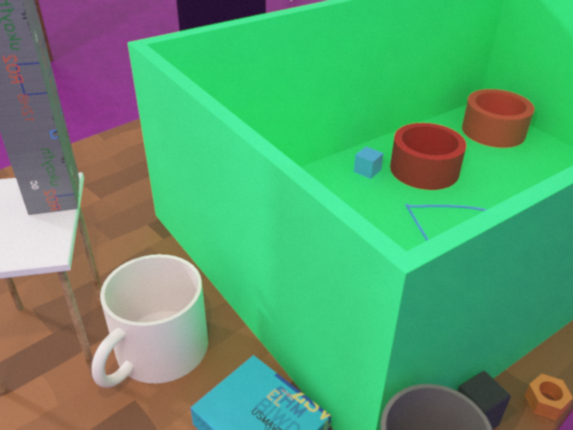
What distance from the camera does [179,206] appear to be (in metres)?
0.632

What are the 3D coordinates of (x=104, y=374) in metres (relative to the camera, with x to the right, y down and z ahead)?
(-0.150, 0.132, 0.483)

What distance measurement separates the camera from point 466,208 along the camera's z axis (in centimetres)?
73.4

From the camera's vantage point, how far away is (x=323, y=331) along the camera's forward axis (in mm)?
443

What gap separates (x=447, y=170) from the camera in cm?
74.9

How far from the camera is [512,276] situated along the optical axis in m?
0.426

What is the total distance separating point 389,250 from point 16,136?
28.7 centimetres

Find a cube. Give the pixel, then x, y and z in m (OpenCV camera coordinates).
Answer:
(368,162), at (0.110, -0.070, 0.772)

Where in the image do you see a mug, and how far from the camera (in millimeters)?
(149, 302), 579 millimeters

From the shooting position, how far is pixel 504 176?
79.4 cm

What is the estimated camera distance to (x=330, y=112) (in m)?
0.783

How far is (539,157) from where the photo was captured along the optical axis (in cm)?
83.4

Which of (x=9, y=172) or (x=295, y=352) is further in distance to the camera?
(x=9, y=172)

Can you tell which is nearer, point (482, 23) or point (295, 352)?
point (295, 352)

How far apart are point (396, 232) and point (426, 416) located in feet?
1.022

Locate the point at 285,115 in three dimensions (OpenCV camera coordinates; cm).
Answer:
(-0.2, -12.7, 73.9)

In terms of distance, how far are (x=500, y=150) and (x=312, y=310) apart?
526 millimetres

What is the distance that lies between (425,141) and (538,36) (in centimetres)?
23.9
